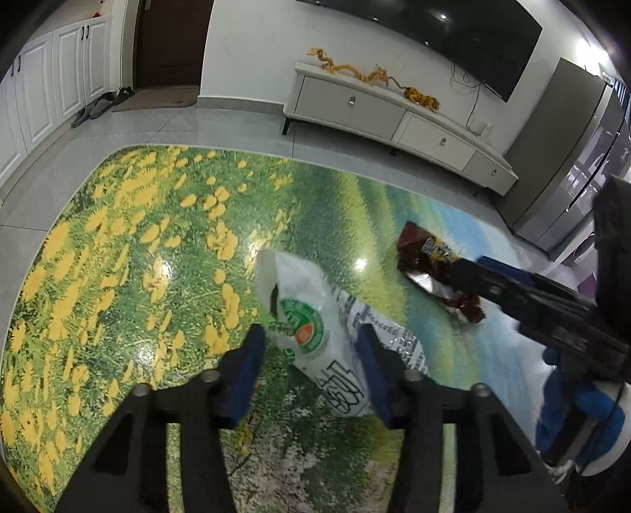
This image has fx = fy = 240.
<question>Give the depth of the surface at (359,231) relative to the camera.</question>
<answer>About 20.5 cm</answer>
<question>Which is nearer to us in this shot, the surface at (364,316) or the surface at (486,263)?</question>
<answer>The surface at (364,316)</answer>
<question>What's the depth of the surface at (471,257) in this frame?</question>
<answer>About 23.7 cm</answer>
<question>What's the camera's distance to the surface at (370,249)?</question>
<answer>About 19.6 cm</answer>
